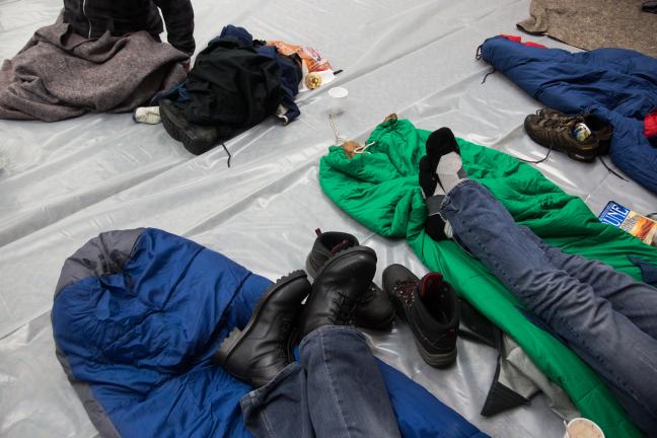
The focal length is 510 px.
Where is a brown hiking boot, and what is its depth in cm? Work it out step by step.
Location: (564, 136)
Edge pixels: (524, 122), (609, 144)
Span in pixels = sqrt((609 - 524)^2 + (144 - 122)^2) = 88 px
True span ≈ 28.0 cm
Depth = focal length * true span / span in pixels = 510 * 28.0 / 88 = 162.3 cm
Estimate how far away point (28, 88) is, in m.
1.64
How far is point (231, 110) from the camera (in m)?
1.62
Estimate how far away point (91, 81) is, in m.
1.69
